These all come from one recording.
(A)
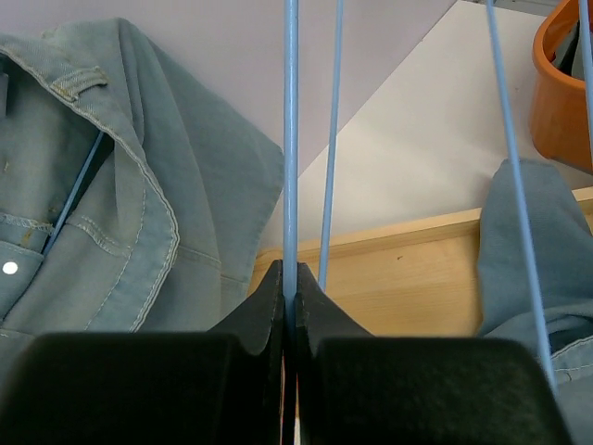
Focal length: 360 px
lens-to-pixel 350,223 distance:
58.3 cm.
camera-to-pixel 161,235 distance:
27.4 cm.
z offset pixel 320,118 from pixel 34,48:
38.8 cm.
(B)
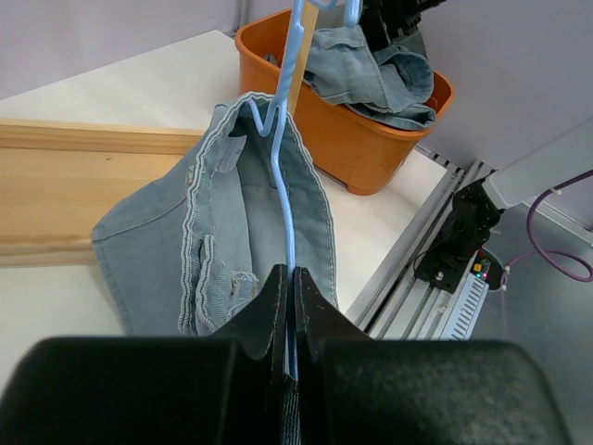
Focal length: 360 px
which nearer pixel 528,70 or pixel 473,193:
Pixel 473,193.
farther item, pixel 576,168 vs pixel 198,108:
Pixel 198,108.
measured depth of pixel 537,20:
63.9 cm.
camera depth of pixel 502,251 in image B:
68.3 cm.
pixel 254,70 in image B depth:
61.5 cm.
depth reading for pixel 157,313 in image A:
31.6 cm.
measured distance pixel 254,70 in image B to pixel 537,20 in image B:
51.3 cm.
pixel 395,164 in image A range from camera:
60.1 cm.
